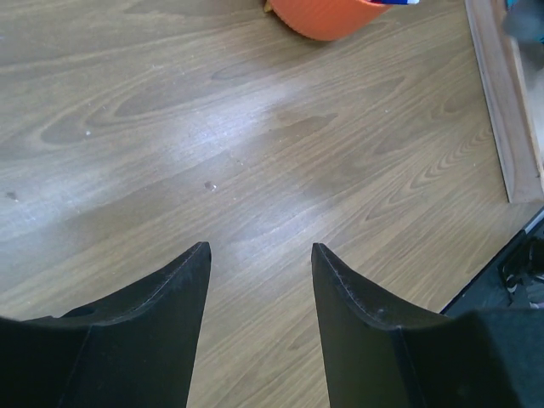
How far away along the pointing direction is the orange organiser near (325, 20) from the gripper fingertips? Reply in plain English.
Looks like 10.2 inches.

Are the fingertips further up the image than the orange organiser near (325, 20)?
No.

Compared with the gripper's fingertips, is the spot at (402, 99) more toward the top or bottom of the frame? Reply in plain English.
The spot at (402, 99) is closer to the top edge than the gripper's fingertips.

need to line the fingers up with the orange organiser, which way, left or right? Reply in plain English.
The orange organiser? right.

